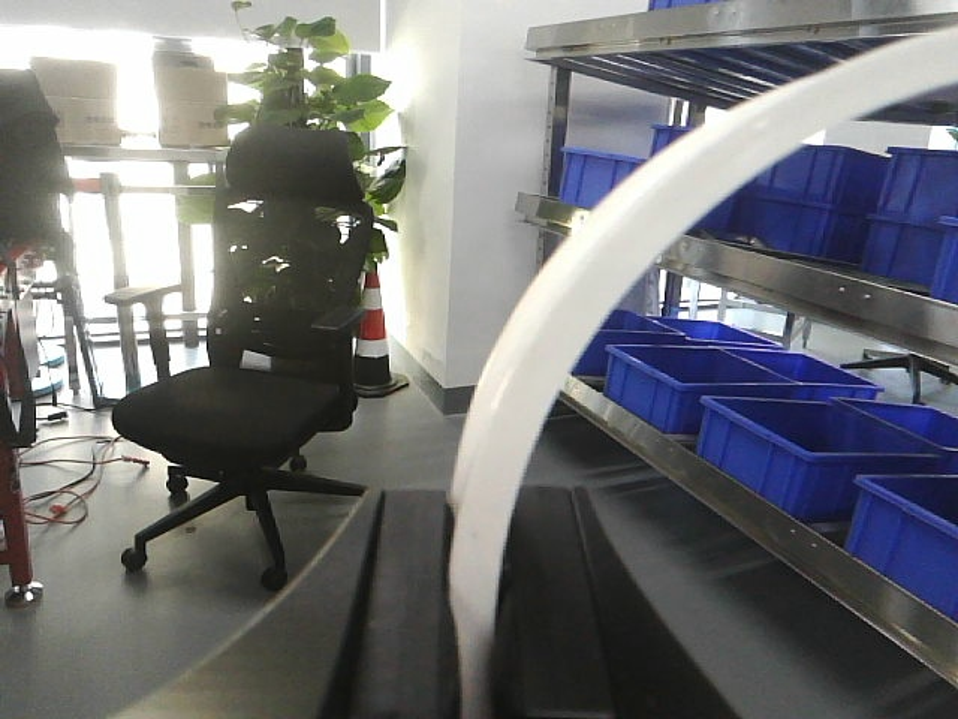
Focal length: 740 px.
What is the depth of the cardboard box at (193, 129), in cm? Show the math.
True size ≈ 15.7 cm
Opposite edges: (193, 102), (193, 146)
Size in pixels = 146 - 102 = 44 px
Distance = focal length * true size / size in pixels = 740 * 15.7 / 44 = 264.0 cm
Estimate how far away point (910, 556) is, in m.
1.37
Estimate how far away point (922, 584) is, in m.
1.35
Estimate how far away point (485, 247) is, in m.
2.60
